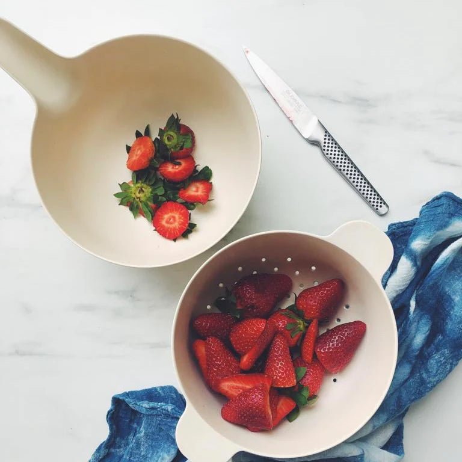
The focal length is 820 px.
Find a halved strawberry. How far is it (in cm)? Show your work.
Pixel: (241, 383)
Edges: (216, 388), (271, 378)
Span in pixels = √((271 - 216)² + (388 - 378)²) = 56 px
True span ≈ 4.6 cm
Distance = focal length × true span / span in pixels = 820 × 4.6 / 56 = 67.4 cm
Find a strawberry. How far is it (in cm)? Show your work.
Pixel: (255, 295)
Edges: (219, 308), (291, 281)
Span in pixels = √((291 - 219)² + (308 - 281)²) = 77 px
True span ≈ 6.8 cm
Distance = focal length × true span / span in pixels = 820 × 6.8 / 77 = 72.4 cm
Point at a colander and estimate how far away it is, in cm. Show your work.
Pixel: (336, 391)
Edges: (212, 461), (370, 225)
Span in pixels = √((370 - 212)² + (461 - 225)²) = 284 px
True span ≈ 23.7 cm
Distance = focal length × true span / span in pixels = 820 × 23.7 / 284 = 68.4 cm
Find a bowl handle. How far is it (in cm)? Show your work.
Pixel: (365, 246)
Edges: (339, 227), (389, 264)
Span in pixels = √((389 - 339)² + (264 - 227)²) = 62 px
True span ≈ 5.0 cm
Distance = focal length × true span / span in pixels = 820 × 5.0 / 62 = 66.1 cm
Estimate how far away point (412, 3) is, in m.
0.765
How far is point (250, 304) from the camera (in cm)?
72.1
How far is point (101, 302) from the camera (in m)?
0.775
